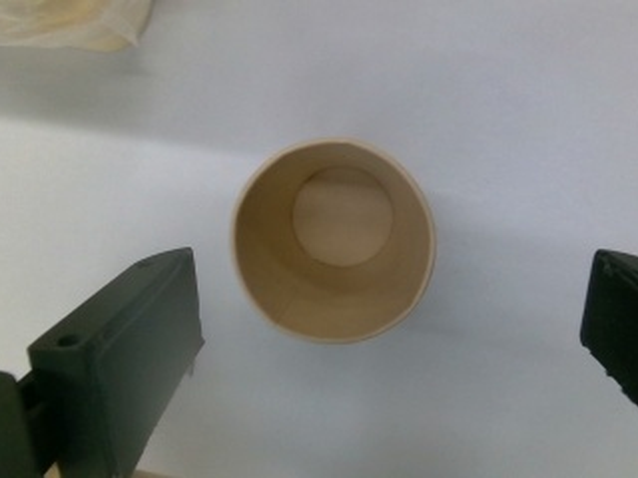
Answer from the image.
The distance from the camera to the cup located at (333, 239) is 0.231 metres.
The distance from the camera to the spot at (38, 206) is 0.247 metres.
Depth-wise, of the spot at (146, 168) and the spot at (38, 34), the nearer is the spot at (38, 34).
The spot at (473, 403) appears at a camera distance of 0.243 metres.
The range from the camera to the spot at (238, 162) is 0.232 metres.
